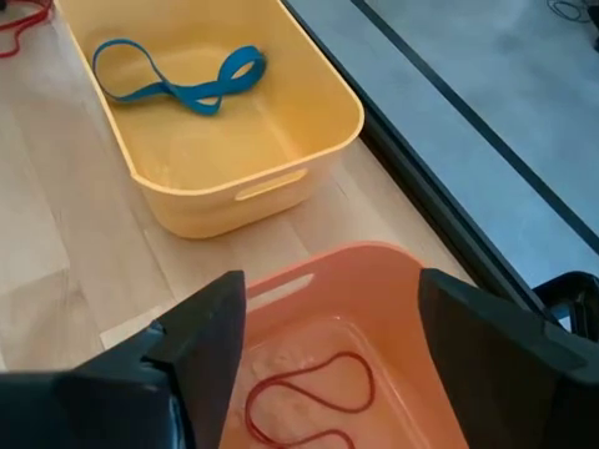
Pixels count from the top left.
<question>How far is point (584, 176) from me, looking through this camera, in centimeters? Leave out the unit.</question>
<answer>168.1</answer>
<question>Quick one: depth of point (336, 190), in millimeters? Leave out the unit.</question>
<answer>318</answer>
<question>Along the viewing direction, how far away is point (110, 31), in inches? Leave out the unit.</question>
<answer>11.9</answer>
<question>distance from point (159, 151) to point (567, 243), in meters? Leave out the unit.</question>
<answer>1.602</answer>
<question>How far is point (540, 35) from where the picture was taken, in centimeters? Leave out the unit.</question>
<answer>215.7</answer>
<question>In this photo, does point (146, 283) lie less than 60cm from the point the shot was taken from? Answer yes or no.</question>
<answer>yes</answer>
